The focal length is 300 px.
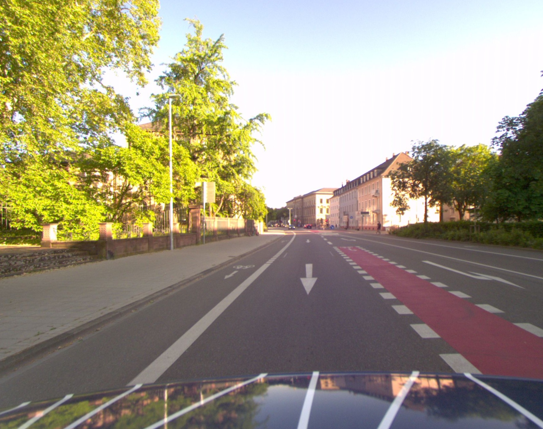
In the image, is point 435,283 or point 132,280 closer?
point 435,283

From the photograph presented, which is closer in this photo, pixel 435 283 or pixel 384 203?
pixel 435 283

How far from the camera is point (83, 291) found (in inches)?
306

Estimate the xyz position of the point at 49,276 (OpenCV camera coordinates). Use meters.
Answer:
(-6.45, 1.88, 9.92)

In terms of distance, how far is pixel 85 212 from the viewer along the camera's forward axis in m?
15.3

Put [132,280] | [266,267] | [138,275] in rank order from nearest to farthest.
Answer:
[132,280]
[138,275]
[266,267]

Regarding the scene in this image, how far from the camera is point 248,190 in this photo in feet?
118

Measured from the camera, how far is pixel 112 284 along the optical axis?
859 cm

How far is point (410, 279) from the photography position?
784 centimetres

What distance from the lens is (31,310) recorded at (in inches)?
247

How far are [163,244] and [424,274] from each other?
13588mm

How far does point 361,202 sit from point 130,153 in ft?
211

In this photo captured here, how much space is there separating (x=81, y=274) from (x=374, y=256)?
11.4 metres

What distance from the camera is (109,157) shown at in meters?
16.2

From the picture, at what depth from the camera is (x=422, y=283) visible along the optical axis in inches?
288

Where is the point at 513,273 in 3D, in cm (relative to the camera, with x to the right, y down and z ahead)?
(760, 183, 811)

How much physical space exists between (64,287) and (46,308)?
202 cm

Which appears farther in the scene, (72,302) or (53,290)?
(53,290)

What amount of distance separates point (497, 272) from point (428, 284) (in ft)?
10.7

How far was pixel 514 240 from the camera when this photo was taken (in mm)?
16061

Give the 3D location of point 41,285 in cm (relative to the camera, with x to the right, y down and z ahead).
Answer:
(-581, 185, 863)

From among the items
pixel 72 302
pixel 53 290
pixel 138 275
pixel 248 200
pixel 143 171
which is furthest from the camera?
pixel 248 200

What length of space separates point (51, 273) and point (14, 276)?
2.68ft
